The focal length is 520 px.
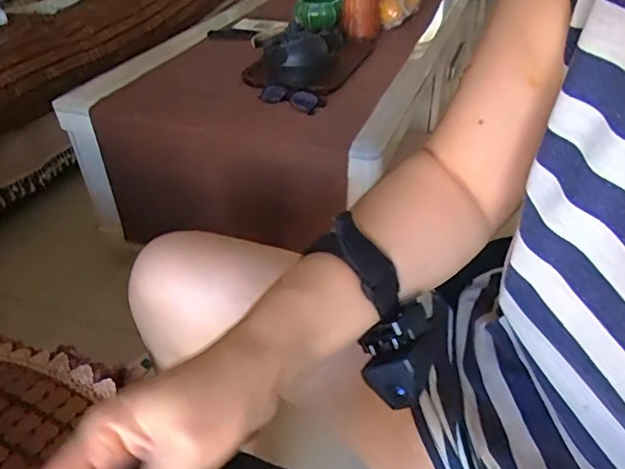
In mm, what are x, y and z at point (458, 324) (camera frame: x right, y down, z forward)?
(138, 85, 488)

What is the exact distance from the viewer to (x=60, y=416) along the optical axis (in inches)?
17.50

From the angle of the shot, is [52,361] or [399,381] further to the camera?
[52,361]

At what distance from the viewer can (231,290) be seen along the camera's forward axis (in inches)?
19.62

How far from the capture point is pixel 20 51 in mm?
1218

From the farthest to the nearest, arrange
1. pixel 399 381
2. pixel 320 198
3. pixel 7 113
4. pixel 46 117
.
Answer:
pixel 46 117
pixel 7 113
pixel 320 198
pixel 399 381

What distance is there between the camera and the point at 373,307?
311 millimetres

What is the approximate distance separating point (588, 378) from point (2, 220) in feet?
4.52

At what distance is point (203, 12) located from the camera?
1843 mm

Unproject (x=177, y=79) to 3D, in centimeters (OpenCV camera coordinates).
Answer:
(-28.9, -33.1, 111.0)

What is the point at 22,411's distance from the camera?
44.6cm

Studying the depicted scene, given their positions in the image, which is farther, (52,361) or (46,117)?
(46,117)

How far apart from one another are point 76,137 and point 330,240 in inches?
34.46

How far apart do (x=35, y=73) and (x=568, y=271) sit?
1327 mm

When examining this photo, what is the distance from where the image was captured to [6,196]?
1.29 m

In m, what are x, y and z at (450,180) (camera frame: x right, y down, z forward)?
(0.095, -0.038, 0.360)

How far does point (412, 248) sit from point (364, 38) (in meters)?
0.92

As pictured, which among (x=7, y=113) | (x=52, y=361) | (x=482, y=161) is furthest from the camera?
(x=7, y=113)

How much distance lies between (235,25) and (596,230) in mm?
1211

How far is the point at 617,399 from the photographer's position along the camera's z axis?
0.28m

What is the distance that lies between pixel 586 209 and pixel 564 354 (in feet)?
0.30

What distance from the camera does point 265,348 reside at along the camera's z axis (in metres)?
0.25

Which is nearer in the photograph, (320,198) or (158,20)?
(320,198)
